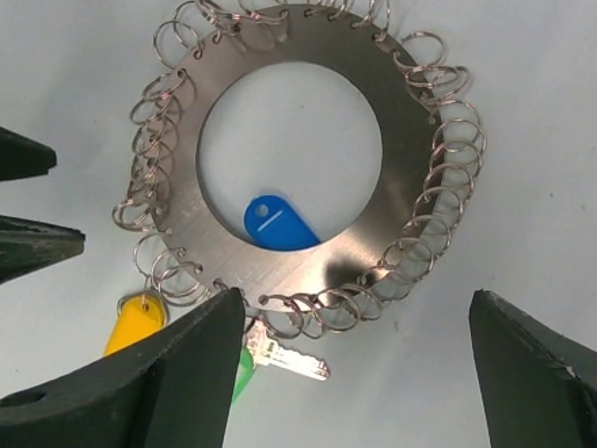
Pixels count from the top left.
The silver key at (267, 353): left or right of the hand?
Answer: Left.
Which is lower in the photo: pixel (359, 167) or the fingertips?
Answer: The fingertips.
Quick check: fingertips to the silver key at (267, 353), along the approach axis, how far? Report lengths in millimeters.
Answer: Approximately 33mm.
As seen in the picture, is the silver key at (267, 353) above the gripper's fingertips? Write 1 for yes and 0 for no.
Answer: 0.
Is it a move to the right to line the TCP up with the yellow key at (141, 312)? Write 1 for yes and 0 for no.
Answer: 0
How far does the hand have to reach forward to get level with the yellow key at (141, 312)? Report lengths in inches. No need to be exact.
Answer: Approximately 2in.
